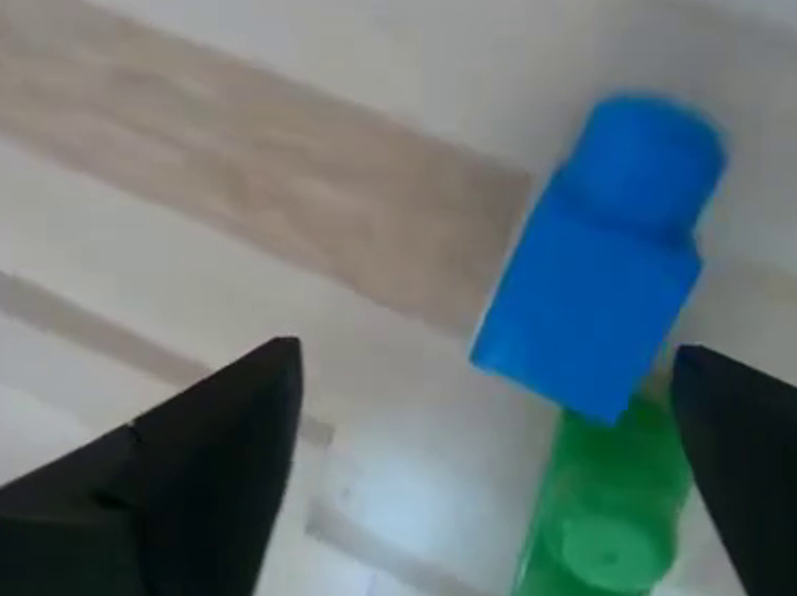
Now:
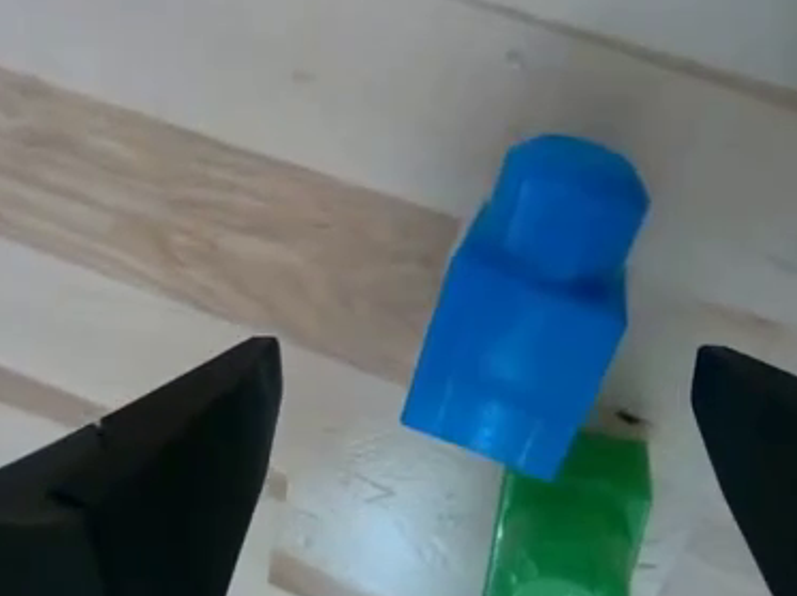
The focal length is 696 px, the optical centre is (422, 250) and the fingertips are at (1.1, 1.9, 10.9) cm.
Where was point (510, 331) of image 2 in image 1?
[586, 276]
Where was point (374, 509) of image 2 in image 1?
[420, 456]
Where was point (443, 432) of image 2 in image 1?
[509, 371]
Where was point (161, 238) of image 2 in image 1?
[236, 180]
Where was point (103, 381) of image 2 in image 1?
[167, 320]
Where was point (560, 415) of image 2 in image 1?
[624, 365]
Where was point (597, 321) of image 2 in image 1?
[670, 275]
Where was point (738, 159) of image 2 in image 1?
out of view
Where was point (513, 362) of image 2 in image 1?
[586, 307]
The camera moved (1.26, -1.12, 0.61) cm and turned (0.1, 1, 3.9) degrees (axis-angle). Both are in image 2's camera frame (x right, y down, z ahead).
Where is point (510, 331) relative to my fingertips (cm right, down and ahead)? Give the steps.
In image 1: (586, 276)
Lens distortion: small
With the camera's turn undone = (586, 276) rotated by (-0.1, -1, -3.9) degrees = (575, 266)
Shift in x = 575 − 510 = 65 px
Pixels from centre = 575 − 422 = 153 px
Depth = (focal length × move right − pixels from centre × move ahead) / shift = (696 × 1.26 − 153 × 0.61) / 65 = (876.96 − 93.33) / 65 = 783.63 / 65 = 12.1 cm
Right of the camera = (x − centre x) × depth / focal length = (510 − 422) × 12.1 / 696 = 1.5 cm
Down from the camera = (y − centre y) × depth / focal length = (331 − 250) × 12.1 / 696 = 1.4 cm
Offset = (right, down, depth) − fingertips = (1.5, 1.4, 12.1) − (1.1, 1.9, 10.9) = (0.4, -0.5, 1.2) cm
Would the fingertips close on that exact spot? maybe
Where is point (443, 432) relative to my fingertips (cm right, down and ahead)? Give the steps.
In image 1: (509, 371)
Lens distortion: small
With the camera's turn undone = (509, 371) rotated by (-0.1, -1, -3.9) degrees = (505, 366)
Shift in y = 366 − 432 = -66 px
Pixels from centre = 366 − 250 = 116 px
Depth = (focal length × move down − pixels from centre × move ahead) / shift = (696 × (-1.12) − 116 × 0.61) / (-66) = (-779.52 − 70.76) / (-66) = -850.28 / (-66) = 12.9 cm
Right of the camera = (x − centre x) × depth / focal length = (443 − 422) × 12.9 / 696 = 0.4 cm
Down from the camera = (y − centre y) × depth / focal length = (432 − 250) × 12.9 / 696 = 3.4 cm
Offset = (right, down, depth) − fingertips = (0.4, 3.4, 12.9) − (1.1, 1.9, 10.9) = (-0.7, 1.5, 2.0) cm
Would the fingertips close on that exact spot? no
